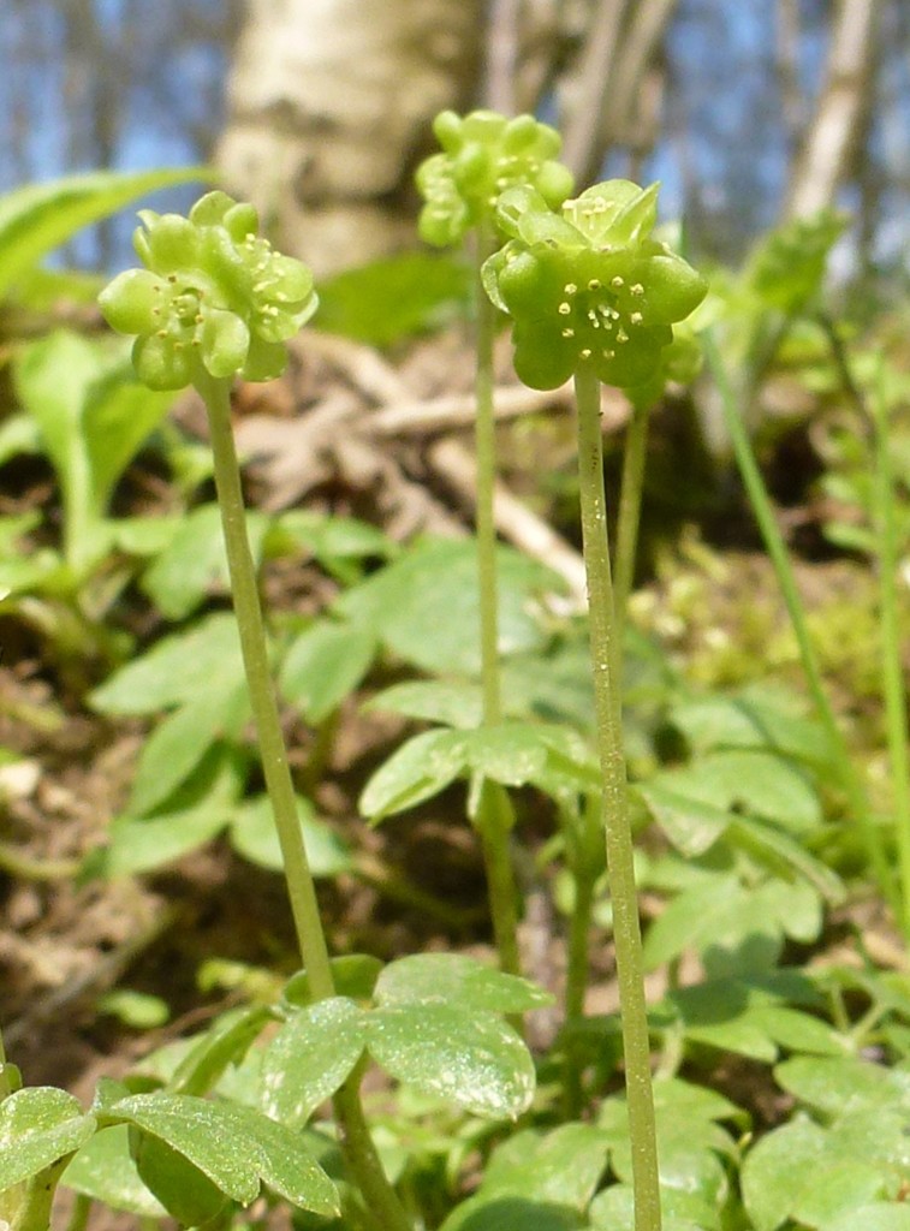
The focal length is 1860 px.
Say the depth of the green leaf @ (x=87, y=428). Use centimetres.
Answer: roughly 14.9 centimetres
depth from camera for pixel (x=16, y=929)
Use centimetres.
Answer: roughly 12.7 centimetres
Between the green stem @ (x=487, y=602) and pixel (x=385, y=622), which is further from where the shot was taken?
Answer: pixel (x=385, y=622)
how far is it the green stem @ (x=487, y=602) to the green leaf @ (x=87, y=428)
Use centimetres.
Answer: roughly 6.8 centimetres
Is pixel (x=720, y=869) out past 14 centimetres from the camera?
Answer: nope
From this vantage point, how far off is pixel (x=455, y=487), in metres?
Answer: roughly 0.169 metres
